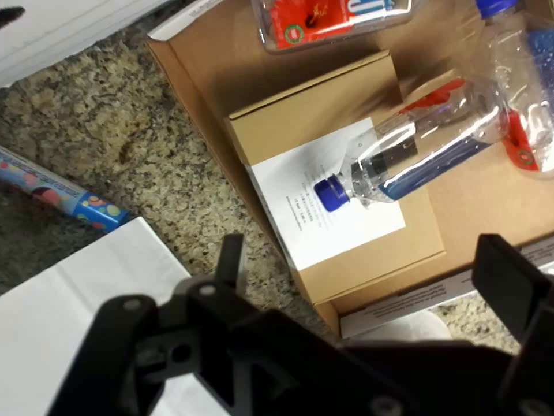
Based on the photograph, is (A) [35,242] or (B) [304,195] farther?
(A) [35,242]

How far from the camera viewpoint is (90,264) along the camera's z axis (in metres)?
0.39

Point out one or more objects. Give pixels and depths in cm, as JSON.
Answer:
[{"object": "shallow cardboard tray", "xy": [494, 193], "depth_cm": 45.6}, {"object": "brown cardboard tray", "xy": [523, 197], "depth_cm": 45.6}, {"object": "tan carton", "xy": [321, 110], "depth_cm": 40.9}, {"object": "speckled brown-and-black countertop", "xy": [165, 162], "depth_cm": 49.0}, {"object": "bag", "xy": [39, 329], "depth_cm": 31.7}, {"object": "tube", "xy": [30, 174], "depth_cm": 48.0}]

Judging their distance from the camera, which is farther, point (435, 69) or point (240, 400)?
point (435, 69)

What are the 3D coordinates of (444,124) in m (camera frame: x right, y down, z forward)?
(0.147, -0.073, 0.370)

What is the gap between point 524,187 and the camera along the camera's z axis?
45.1 centimetres

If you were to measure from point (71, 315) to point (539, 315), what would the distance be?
34.2 centimetres

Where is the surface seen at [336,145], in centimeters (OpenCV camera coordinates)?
(6.0, -6.3, 42.2)

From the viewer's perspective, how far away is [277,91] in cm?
44.1

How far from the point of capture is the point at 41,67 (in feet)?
1.49

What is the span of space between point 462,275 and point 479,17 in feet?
0.90

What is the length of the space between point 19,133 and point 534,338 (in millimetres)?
548

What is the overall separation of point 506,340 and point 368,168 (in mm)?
333

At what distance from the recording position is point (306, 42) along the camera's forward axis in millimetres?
361

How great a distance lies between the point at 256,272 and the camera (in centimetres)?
54.7

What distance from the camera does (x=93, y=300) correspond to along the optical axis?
1.216 feet

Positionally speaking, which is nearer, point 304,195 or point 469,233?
point 304,195

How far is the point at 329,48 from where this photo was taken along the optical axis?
0.42m
